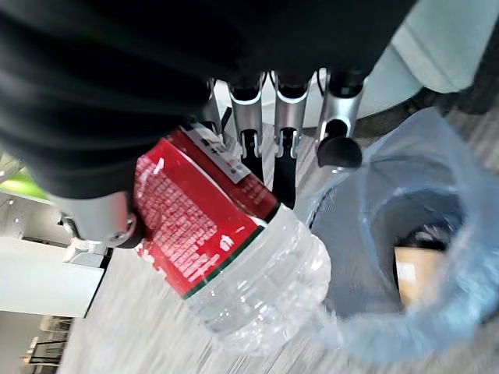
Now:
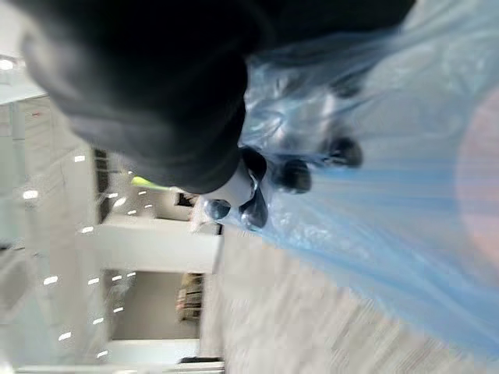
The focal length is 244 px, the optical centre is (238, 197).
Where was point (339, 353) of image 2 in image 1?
out of view
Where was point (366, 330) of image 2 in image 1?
out of view
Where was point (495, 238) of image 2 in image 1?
out of view
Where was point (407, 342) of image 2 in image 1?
out of view
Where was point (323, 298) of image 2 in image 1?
[187, 358]
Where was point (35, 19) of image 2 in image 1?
moved
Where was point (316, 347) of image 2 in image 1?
out of view
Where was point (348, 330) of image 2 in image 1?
out of view
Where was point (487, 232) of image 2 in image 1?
out of view
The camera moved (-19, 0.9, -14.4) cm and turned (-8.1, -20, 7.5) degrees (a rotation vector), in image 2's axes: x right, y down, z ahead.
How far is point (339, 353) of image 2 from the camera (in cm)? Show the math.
In image 1: out of view, so can't triangulate
Depth ≈ 108.7 cm
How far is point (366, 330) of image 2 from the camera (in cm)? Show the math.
In image 1: out of view, so can't triangulate
Depth ≈ 95.7 cm
